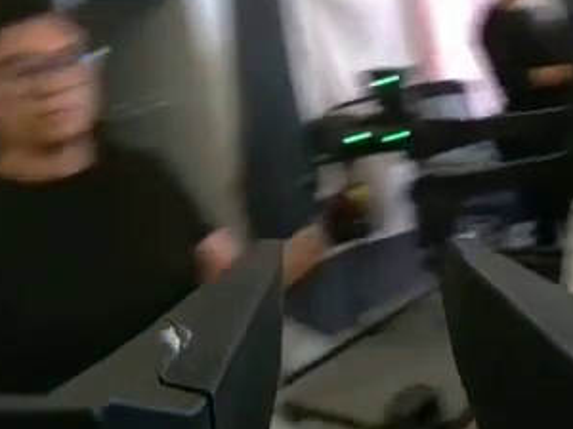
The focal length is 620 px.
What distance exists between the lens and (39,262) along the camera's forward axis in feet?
2.693

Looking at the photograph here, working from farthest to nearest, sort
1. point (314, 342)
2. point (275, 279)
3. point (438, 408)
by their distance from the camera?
point (314, 342) > point (438, 408) > point (275, 279)

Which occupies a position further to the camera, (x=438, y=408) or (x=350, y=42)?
(x=350, y=42)

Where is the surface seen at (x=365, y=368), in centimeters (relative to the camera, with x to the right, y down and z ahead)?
(35.4, 67.9, 279.9)

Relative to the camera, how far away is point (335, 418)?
2.397 metres

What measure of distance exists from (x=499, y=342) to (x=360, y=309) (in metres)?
3.449

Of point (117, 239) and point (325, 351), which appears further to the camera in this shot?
point (325, 351)

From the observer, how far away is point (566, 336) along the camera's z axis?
0.070 metres

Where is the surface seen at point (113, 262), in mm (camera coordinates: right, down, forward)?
(-232, 63, 865)

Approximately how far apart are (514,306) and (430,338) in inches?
119.01

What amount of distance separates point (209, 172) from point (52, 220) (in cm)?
292.3

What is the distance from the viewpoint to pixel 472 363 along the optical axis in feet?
0.308

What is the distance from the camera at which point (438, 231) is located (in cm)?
93.5

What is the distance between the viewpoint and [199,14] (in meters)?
3.656

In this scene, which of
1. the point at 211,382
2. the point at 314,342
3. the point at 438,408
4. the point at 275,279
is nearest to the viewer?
the point at 211,382

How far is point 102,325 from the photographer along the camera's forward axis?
2.746 feet

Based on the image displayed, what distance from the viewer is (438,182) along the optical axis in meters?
0.920

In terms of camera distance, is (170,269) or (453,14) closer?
(170,269)

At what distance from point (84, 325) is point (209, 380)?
0.814 m

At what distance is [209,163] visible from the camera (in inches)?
147.19

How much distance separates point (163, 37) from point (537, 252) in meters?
3.201

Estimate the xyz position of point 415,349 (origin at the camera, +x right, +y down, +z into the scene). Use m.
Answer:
(0.595, 0.619, 2.887)

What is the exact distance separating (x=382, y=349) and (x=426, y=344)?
210 millimetres
